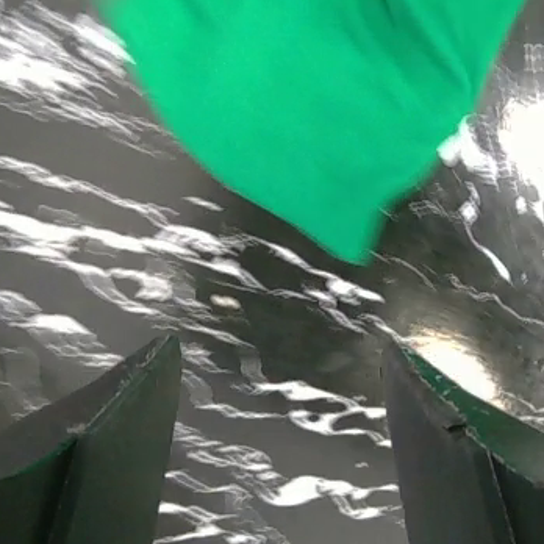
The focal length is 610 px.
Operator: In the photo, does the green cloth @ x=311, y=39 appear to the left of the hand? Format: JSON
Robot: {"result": false}
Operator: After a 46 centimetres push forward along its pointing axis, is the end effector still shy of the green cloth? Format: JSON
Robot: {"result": false}
